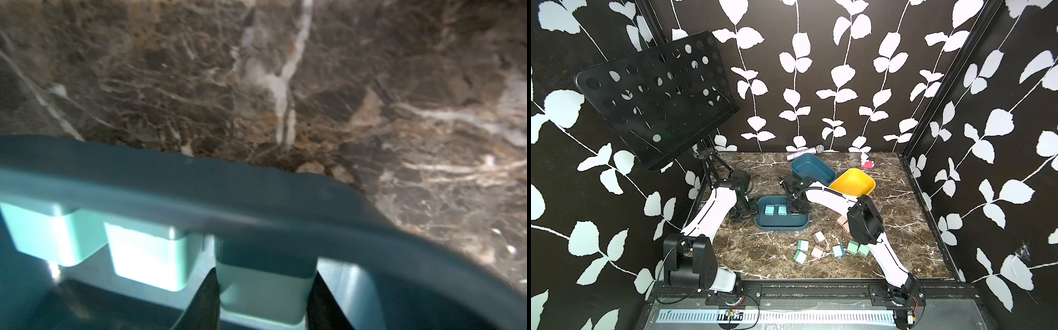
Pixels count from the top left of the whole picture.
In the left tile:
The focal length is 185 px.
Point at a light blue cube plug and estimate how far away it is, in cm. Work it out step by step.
Location: (262, 288)
Opposite edges: (216, 275), (308, 295)
Apparent size = √((308 − 216)² + (295 − 275)²) = 94 px
Real size ≈ 3.7 cm
Depth = focal length × real size ÷ apparent size = 185 × 3.7 ÷ 94 = 7.3 cm
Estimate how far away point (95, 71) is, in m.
0.096
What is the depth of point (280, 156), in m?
0.093
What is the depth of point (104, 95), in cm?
9.9
